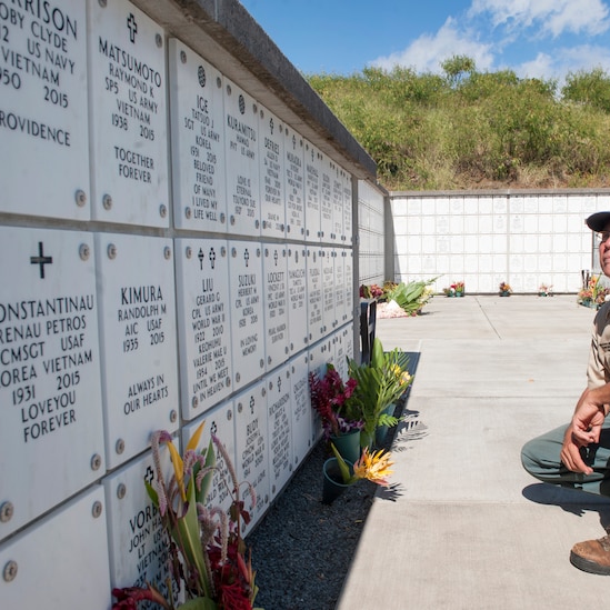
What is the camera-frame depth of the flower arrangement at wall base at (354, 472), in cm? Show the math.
Opposite edges: (322, 472), (392, 472)
Real size across the view ≈ 33.2 cm
Size in pixels = 392 − 322 = 70 px
Focal length ≈ 700 px
Distance from the camera = focal length × real size ÷ size in pixels = 700 × 33.2 ÷ 70 = 332.0 cm
